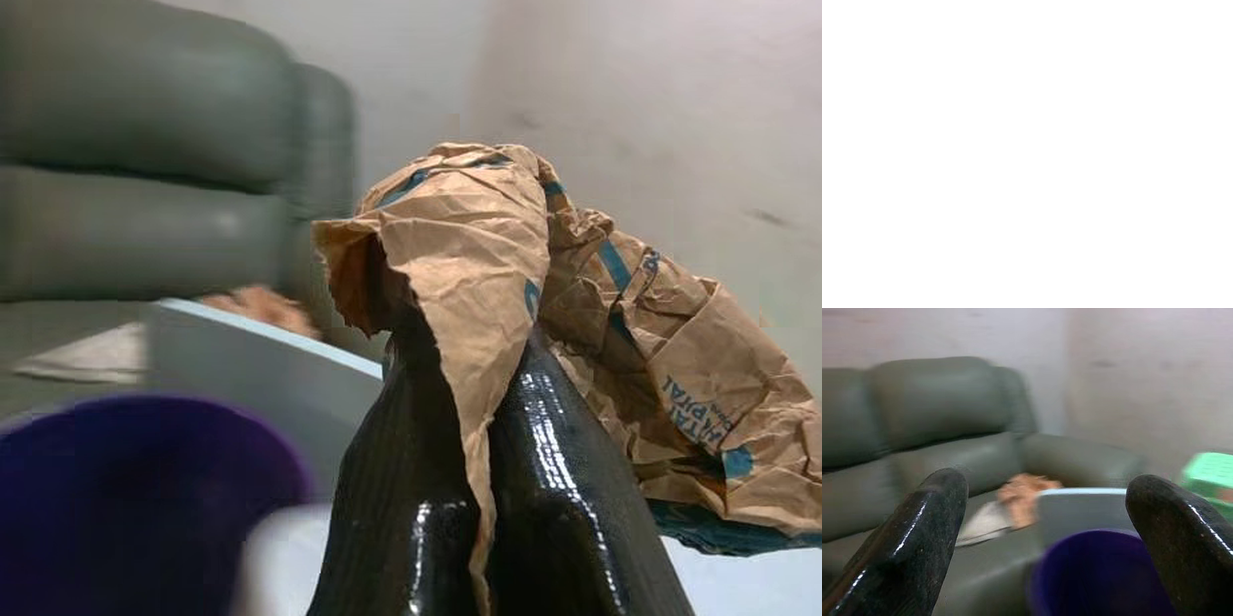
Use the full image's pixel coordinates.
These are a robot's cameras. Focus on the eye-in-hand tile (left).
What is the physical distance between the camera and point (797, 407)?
0.103 meters

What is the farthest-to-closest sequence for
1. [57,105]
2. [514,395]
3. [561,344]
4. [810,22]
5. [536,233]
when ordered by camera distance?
[57,105]
[810,22]
[561,344]
[536,233]
[514,395]

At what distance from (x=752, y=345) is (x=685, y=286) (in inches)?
0.68

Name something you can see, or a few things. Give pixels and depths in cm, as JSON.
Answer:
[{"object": "crumpled brown paper", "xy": [590, 333], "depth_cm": 12.0}]

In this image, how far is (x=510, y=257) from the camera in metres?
0.081

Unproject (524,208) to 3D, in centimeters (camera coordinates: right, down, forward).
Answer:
(2.0, -1.8, 9.7)

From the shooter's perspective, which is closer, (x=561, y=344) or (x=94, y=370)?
(x=561, y=344)

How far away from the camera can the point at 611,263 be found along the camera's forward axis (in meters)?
0.120

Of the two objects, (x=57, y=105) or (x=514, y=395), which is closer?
(x=514, y=395)

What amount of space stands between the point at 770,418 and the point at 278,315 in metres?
0.901

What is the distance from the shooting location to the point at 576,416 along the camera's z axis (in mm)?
65

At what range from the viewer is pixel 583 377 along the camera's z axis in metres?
0.120

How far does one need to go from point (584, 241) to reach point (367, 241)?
0.061 metres

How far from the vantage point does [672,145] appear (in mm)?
905

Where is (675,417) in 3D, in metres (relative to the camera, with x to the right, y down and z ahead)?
(0.051, 0.021, 0.104)

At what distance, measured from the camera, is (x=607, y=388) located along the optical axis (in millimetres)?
117

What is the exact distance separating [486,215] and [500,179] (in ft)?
0.057

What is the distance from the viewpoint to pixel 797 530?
91mm
